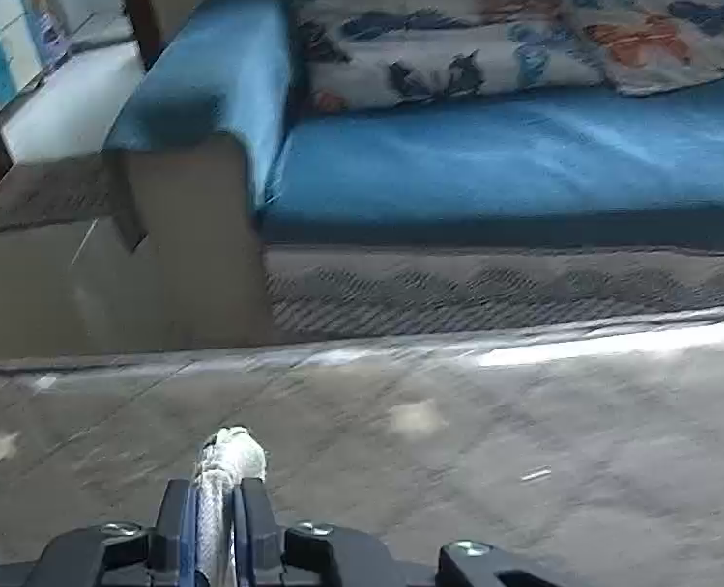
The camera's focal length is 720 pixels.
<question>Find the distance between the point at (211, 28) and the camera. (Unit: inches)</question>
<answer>51.0 inches</answer>
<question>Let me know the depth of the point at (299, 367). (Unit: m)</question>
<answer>0.360 metres</answer>
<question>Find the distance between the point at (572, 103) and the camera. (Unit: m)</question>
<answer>1.294 metres</answer>
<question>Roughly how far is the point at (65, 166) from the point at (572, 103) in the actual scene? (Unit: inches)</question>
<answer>64.1 inches</answer>
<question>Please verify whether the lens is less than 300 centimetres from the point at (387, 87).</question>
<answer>yep</answer>
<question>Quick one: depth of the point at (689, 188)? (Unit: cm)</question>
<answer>104.3 centimetres</answer>
